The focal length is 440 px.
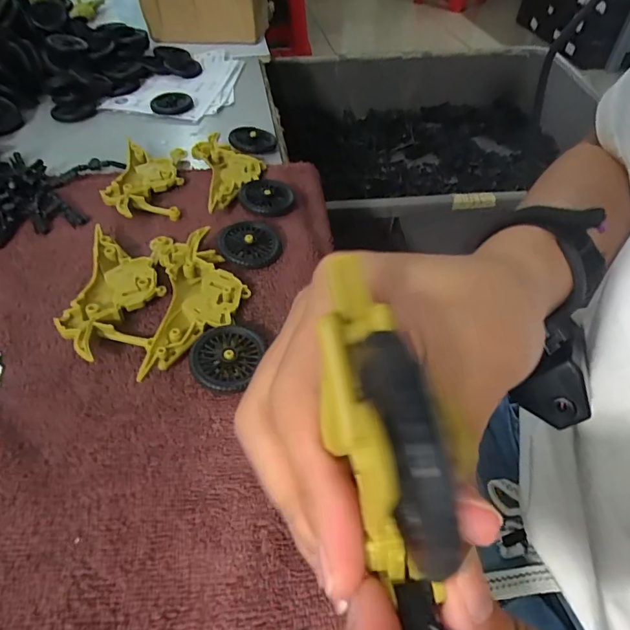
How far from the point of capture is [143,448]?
19.5 centimetres

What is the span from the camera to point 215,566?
165 millimetres

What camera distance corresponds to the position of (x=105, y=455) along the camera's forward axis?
194 millimetres

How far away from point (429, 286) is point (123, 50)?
50.8 centimetres

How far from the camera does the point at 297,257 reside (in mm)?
275

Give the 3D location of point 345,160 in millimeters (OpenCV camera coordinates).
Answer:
(44, -222, 634)

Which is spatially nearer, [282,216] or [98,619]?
[98,619]

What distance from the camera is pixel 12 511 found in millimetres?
175

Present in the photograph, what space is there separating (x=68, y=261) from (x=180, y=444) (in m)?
0.156

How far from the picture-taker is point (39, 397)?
21.2cm

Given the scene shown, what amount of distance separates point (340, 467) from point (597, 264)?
17.2 cm

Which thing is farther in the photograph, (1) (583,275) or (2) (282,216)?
(2) (282,216)

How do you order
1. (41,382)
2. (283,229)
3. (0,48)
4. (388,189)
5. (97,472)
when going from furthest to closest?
(388,189)
(0,48)
(283,229)
(41,382)
(97,472)

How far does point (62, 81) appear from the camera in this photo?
1.382 ft

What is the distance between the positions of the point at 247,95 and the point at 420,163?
11.59 inches

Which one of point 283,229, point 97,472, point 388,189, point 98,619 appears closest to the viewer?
point 98,619

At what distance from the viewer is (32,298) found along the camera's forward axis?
25.5cm

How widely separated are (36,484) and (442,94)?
72.5cm

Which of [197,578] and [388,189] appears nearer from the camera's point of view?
[197,578]

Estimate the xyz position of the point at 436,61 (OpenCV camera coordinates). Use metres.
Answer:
(0.180, -0.376, 0.652)

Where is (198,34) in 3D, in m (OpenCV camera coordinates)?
(-0.169, -0.406, 0.638)

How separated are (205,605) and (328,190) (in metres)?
0.513

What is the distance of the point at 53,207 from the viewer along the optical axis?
1.007ft
